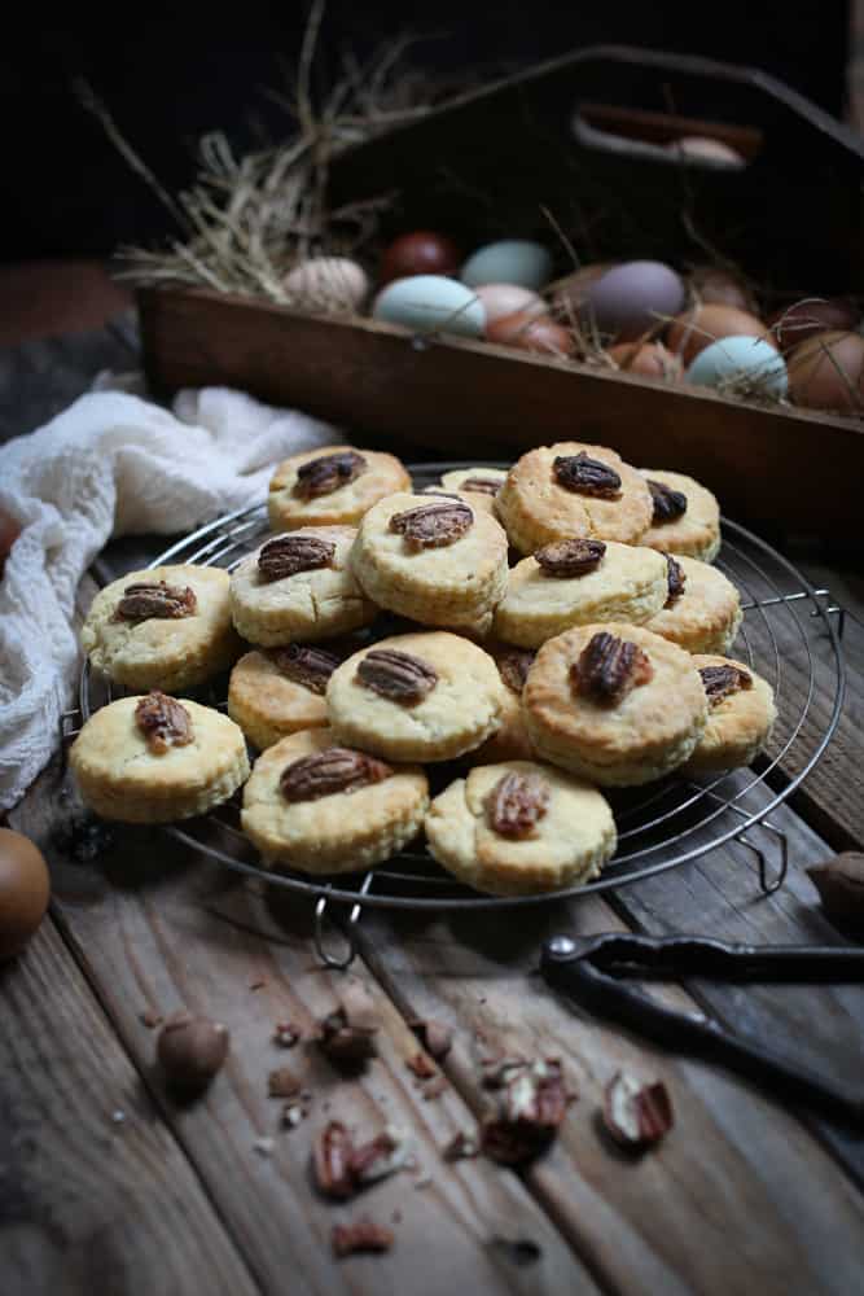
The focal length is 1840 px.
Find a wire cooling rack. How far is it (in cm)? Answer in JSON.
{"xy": [639, 813], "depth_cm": 70.5}
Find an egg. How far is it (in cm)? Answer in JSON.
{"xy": [432, 305], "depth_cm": 88.6}
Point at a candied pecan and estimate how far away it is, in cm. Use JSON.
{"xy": [330, 774], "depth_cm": 65.7}
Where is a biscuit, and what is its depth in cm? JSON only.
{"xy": [329, 814], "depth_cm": 64.9}
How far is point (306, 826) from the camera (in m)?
0.65
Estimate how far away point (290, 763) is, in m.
0.67
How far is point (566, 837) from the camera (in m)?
0.64
